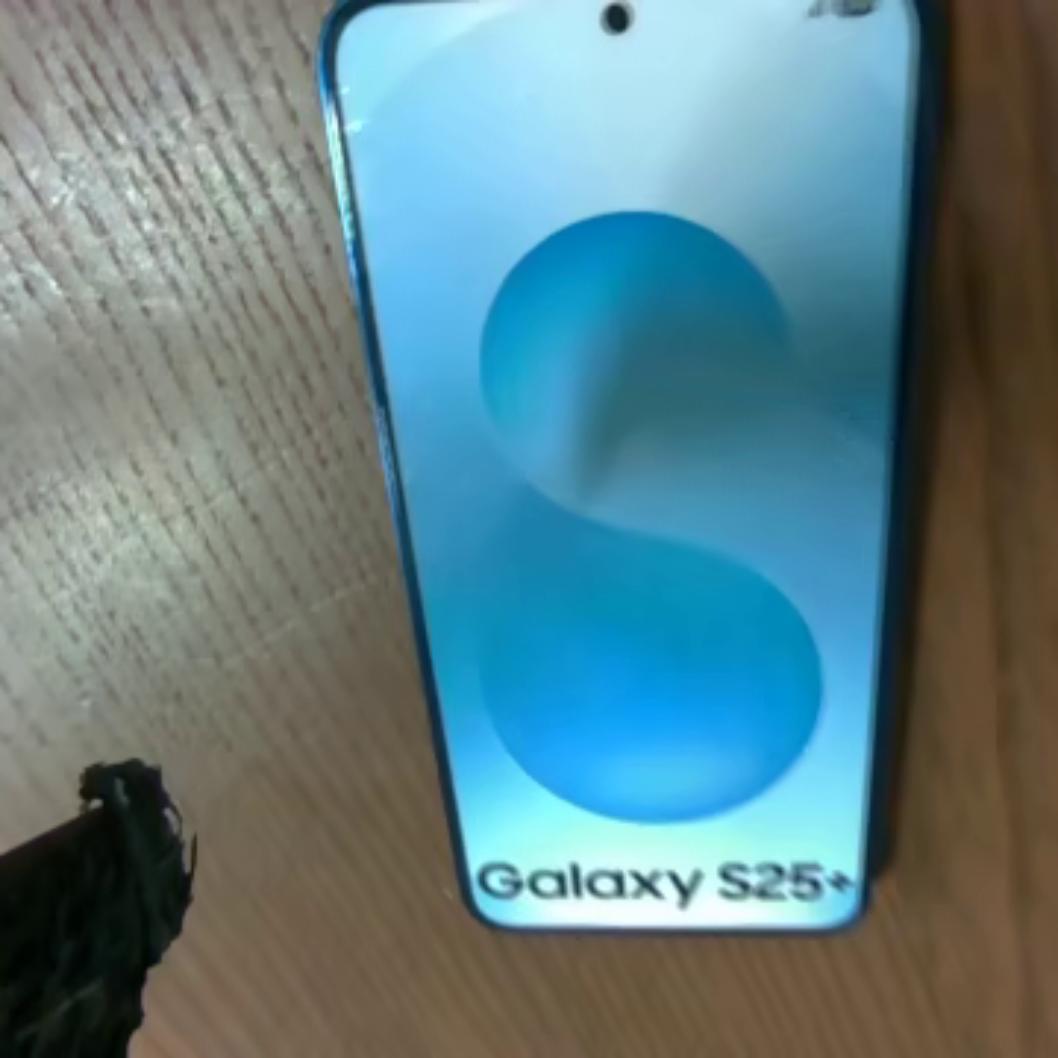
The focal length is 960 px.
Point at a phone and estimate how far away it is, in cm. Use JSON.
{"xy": [630, 166], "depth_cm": 12.2}
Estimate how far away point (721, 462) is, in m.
0.140
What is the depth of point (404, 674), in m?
0.167
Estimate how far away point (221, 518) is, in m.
0.155
